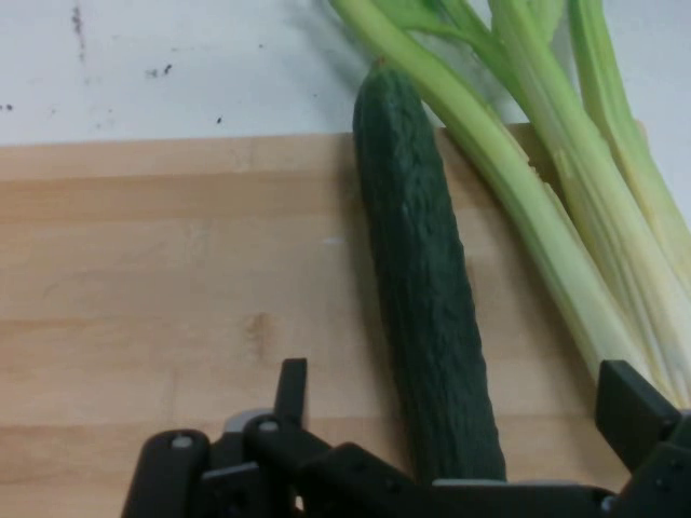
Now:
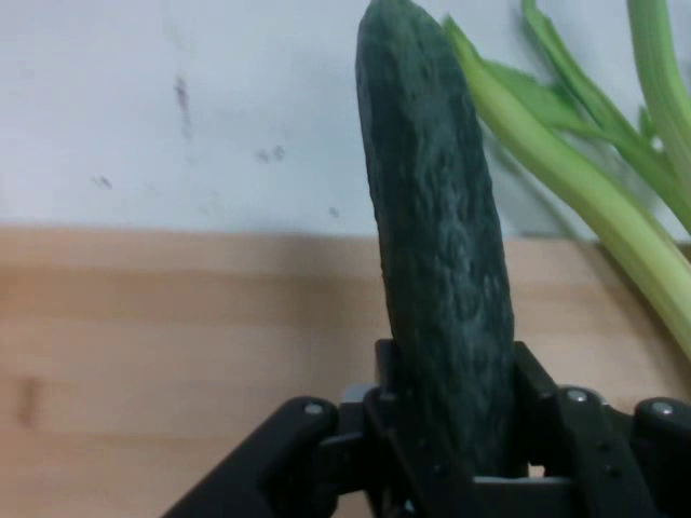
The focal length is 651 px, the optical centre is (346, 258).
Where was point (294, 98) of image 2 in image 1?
[178, 19]
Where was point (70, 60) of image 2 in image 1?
out of view
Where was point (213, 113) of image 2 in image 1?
[105, 37]
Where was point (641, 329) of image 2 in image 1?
[480, 201]
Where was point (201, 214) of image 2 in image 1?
[99, 129]
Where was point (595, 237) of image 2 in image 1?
[442, 125]
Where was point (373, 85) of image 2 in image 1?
moved
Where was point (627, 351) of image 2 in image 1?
[467, 220]
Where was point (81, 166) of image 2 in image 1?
out of view
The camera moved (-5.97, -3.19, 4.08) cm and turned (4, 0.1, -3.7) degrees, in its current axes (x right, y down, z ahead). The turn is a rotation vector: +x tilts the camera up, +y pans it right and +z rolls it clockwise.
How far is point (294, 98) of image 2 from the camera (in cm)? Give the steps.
Match in image 1: (178, 19)
Lens distortion: small
Without the rotation = (178, 19) rotated by (-4, -0.1, 3.7) degrees = (195, 59)
Parallax in x = 195 - 294 = -99 px
Pixels from centre = 195 - 346 = -151 px
Depth = (focal length × move right - pixels from centre × move ahead) / parallax = (651 × (-5.97) - (-151) × 4.08) / (-99) = (-3886.47 - (-616.08)) / (-99) = -3270.39 / (-99) = 33.0 cm
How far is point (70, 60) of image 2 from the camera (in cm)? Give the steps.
Match in image 1: out of view, so can't triangulate
Depth by eye ≈ 34.7 cm
